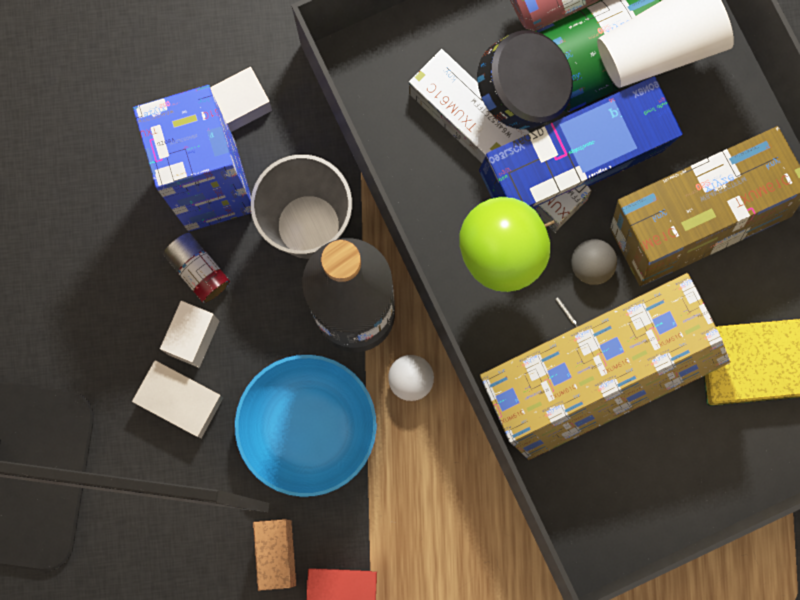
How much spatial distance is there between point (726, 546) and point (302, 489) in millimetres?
400

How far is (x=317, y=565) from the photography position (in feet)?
5.013

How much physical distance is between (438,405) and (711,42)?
419 millimetres

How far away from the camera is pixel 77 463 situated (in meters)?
1.534

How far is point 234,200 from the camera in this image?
4.943ft

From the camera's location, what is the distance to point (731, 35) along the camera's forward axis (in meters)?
1.460

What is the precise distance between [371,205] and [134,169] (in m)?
0.233

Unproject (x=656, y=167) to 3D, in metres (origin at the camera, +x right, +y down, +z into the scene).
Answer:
(0.248, -0.128, 1.576)

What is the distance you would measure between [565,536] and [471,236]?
12.20 inches

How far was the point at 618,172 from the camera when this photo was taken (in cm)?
157.4

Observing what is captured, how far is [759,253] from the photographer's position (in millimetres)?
1563

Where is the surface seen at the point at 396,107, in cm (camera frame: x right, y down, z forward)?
(-0.3, -18.7, 158.8)

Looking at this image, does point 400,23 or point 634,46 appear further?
point 400,23

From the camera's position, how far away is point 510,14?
5.250 feet

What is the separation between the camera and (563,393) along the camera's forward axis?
1.448 m

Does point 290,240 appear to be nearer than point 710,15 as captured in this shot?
No

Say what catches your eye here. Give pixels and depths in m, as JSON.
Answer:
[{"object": "box", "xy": [194, 158], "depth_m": 1.381}, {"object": "ball", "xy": [594, 262], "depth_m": 1.521}]

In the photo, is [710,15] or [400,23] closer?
[710,15]
